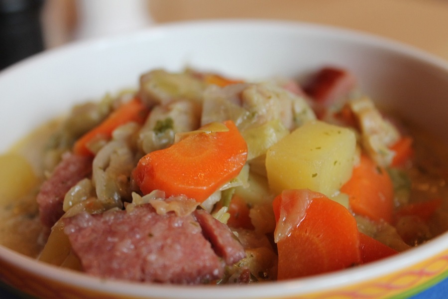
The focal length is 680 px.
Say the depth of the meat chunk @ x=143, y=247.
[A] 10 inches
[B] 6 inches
B

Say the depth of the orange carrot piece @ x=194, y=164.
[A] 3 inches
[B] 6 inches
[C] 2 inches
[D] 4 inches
B

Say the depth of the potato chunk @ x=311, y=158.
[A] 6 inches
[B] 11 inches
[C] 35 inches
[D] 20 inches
A

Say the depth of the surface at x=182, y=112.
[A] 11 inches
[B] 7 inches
B

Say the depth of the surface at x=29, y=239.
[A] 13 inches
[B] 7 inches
B

